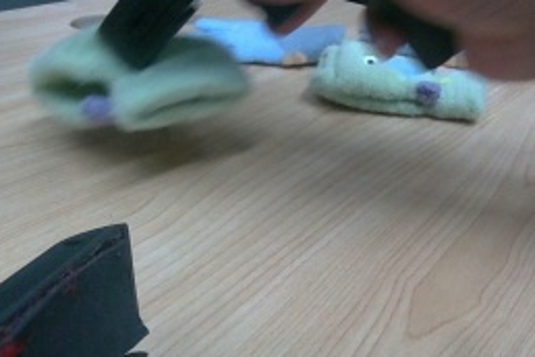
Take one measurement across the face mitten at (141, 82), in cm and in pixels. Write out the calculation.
Actual size ≈ 10.5 cm
Edges: (29, 73), (248, 91)
Apparent size = √((248 - 29)² + (91 - 73)²) = 220 px
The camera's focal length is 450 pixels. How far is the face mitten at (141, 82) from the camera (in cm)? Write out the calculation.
Depth = focal length × actual size / apparent size = 450 × 10.5 / 220 = 21.5 cm
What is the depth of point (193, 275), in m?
0.173
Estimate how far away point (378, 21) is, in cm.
18.7
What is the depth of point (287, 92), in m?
0.311
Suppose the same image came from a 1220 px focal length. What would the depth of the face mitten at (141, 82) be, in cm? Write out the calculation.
Depth = focal length × actual size / apparent size = 1220 × 10.5 / 220 = 58.2 cm
